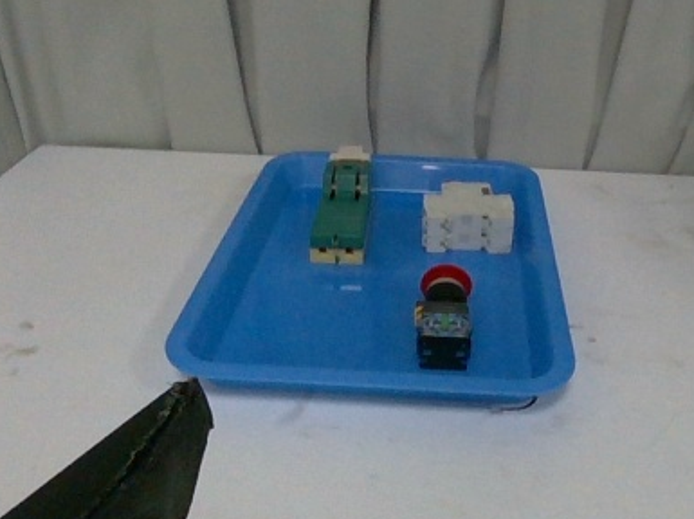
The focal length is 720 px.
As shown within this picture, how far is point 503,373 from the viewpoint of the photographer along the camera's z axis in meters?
0.475

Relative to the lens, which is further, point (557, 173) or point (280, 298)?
point (557, 173)

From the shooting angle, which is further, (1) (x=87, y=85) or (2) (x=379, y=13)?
(1) (x=87, y=85)

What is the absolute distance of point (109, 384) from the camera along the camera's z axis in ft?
1.597

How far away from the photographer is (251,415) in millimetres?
459

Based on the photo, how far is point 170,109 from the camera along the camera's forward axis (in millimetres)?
740

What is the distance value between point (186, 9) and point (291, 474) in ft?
1.482

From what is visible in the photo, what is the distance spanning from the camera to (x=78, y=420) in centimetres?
46.2

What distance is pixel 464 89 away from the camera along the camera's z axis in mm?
681

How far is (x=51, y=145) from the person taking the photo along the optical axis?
800mm

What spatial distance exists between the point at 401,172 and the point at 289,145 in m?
0.130

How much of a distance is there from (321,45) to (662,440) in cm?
45.6

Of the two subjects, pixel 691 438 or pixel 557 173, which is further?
pixel 557 173

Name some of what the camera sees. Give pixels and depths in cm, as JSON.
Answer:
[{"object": "blue tray", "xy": [262, 327], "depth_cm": 53.0}]

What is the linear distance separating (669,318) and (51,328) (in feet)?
1.490

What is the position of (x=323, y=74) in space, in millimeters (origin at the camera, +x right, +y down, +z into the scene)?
(-22, -179, 696)

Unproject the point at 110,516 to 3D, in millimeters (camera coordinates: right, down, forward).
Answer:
(-25, 27, 79)

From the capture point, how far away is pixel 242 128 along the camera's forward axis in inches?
29.40
